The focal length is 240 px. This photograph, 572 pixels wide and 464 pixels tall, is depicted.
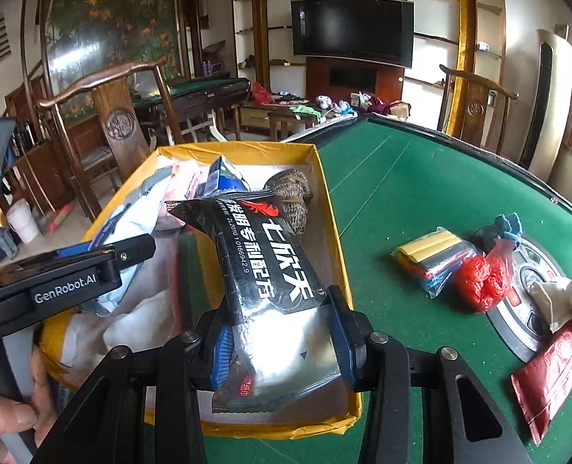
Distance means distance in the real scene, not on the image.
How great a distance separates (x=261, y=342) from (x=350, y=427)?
10.1 cm

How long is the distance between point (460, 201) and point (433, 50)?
7.463 feet

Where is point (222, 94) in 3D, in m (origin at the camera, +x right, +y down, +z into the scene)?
(-0.492, -1.079, 1.652)

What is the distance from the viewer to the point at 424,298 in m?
0.19

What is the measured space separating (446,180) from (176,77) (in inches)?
140.77

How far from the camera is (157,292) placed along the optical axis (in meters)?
0.18

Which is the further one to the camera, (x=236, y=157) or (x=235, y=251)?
(x=236, y=157)

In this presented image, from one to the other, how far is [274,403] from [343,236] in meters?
0.19

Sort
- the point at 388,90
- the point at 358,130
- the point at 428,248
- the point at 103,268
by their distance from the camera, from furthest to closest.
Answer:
the point at 388,90, the point at 358,130, the point at 428,248, the point at 103,268

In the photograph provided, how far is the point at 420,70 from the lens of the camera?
5.493 ft

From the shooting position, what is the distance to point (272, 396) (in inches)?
3.34

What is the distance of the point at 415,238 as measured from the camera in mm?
250

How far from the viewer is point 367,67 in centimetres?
197.3

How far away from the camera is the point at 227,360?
0.08 meters

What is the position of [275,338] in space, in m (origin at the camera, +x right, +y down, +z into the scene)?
(-0.004, 0.043, 0.092)

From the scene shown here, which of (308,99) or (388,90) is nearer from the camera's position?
(388,90)

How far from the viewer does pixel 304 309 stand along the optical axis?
0.335 feet
